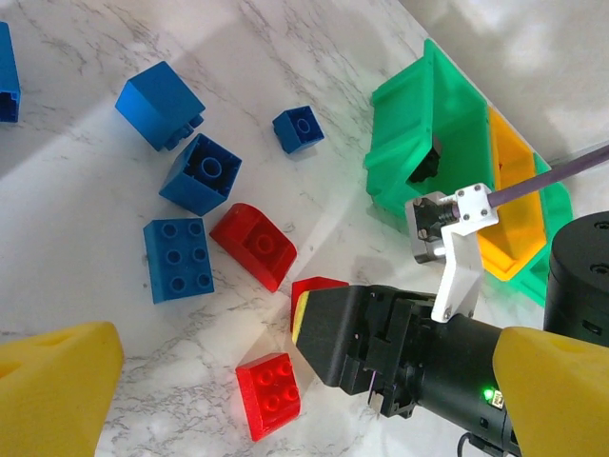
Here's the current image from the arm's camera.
Question: If the image gets a direction arrow showing which way the blue brick located at 159,105 must move to reach the gripper, does it point left or right?
Answer: right

Question: Suppose the blue brick located at 159,105 gets bumped rightward in the photo. Does that move it toward the centre?
Answer: yes

